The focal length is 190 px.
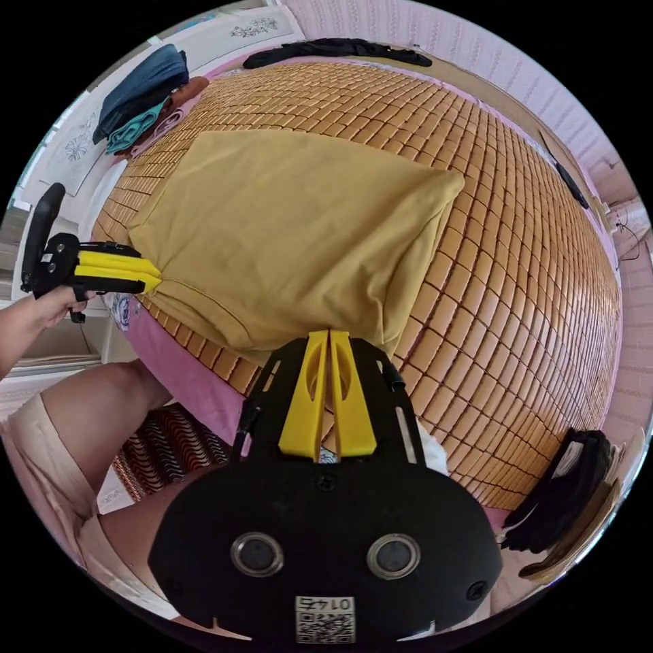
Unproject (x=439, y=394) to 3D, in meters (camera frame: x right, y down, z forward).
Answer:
(0.105, 0.057, 0.158)

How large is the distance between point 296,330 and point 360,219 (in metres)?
0.124

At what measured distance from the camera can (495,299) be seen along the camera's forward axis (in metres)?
0.154

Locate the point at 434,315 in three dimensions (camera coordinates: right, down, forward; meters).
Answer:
(0.098, -0.017, 0.159)

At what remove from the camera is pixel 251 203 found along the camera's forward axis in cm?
17.1

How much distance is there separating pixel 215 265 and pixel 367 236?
15.6 centimetres

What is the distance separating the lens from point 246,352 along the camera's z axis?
0.558 ft

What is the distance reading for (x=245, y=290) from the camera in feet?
0.552

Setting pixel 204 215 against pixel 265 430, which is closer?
pixel 265 430

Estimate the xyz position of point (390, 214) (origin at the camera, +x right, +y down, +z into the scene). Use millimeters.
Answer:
(62, -120, 164)

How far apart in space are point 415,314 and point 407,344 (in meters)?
0.028

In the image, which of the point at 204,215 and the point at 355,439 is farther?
the point at 204,215

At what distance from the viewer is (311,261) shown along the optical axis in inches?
6.61

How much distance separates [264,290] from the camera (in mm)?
168

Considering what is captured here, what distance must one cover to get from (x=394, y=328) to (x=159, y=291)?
26.7 cm

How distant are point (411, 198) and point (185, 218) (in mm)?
269

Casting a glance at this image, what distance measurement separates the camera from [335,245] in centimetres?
16.7

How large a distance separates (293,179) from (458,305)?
220 millimetres

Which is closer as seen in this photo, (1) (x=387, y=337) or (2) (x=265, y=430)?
(2) (x=265, y=430)

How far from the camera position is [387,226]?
0.538 ft

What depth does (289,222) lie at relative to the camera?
17.0 centimetres
